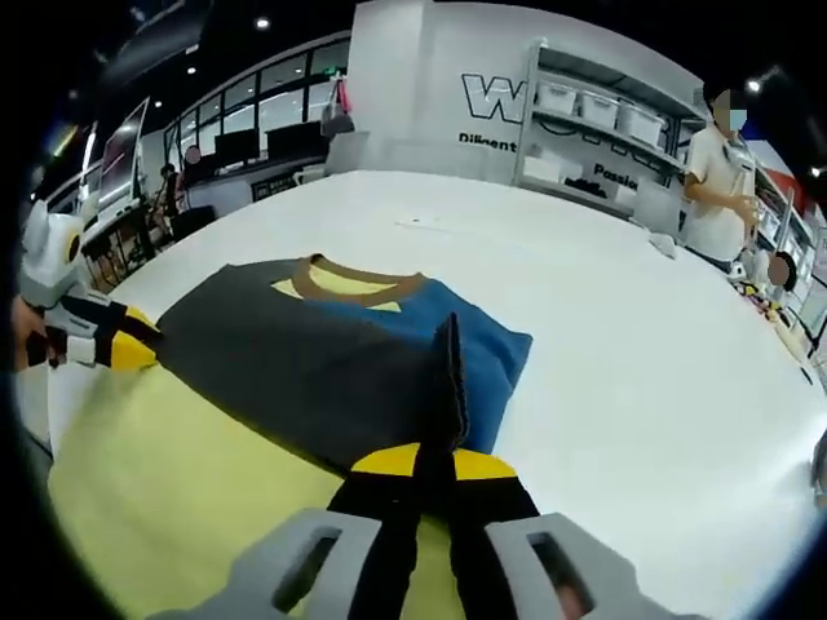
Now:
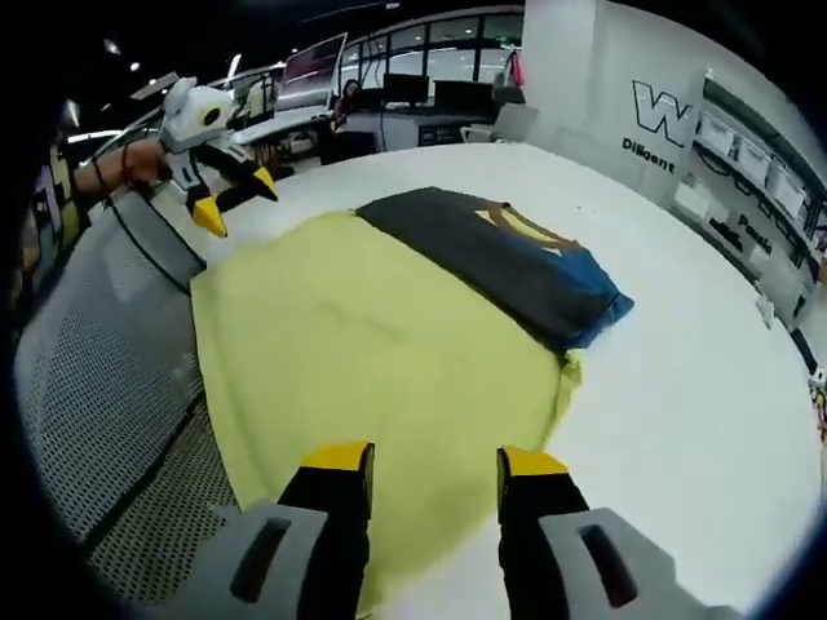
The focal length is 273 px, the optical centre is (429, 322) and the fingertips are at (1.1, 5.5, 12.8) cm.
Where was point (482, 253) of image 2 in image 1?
[283, 361]
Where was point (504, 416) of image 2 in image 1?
out of view
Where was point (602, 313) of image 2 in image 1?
[492, 387]
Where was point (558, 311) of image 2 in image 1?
[415, 418]
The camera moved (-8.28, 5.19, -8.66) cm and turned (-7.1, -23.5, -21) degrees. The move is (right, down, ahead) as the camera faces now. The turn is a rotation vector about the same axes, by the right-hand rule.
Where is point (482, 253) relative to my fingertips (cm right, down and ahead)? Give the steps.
In image 1: (283, 361)
Lens distortion: too large to triangulate
Estimated depth ≈ 27.8 cm
Right of the camera ≈ 5.6 cm
Down from the camera ≈ -7.3 cm
Offset = (right, down, depth) − fingertips = (5.6, -7.3, 27.8) − (1.1, 5.5, 12.8) = (4.5, -12.8, 15.0) cm
Between the fingers? no
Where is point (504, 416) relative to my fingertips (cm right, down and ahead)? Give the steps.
In image 1: out of view, so can't triangulate
Estimated depth ≈ 16.3 cm
Right of the camera ≈ 4.8 cm
Down from the camera ≈ 6.0 cm
Offset = (right, down, depth) − fingertips = (4.8, 6.0, 16.3) − (1.1, 5.5, 12.8) = (3.7, 0.5, 3.5) cm
Between the fingers? no
